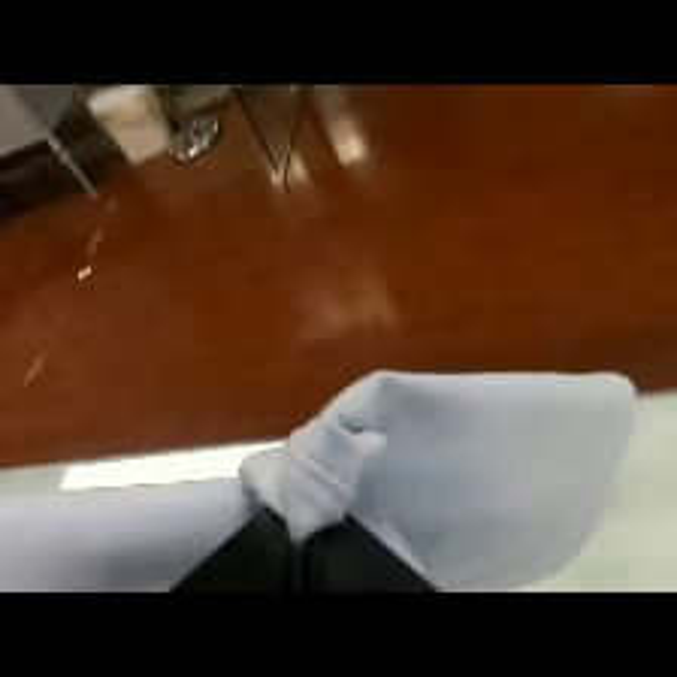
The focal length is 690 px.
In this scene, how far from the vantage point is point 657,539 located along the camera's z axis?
1.610ft

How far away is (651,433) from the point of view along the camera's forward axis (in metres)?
0.529

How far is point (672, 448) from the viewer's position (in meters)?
0.514

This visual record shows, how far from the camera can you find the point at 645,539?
494 mm

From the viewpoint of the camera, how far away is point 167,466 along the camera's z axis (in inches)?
29.45

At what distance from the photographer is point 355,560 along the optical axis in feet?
0.481

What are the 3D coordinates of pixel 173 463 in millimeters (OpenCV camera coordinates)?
(-129, 94, 748)

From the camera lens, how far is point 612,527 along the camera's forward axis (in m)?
0.509

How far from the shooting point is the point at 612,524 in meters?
0.513

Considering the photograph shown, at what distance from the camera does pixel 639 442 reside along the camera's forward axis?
539 mm
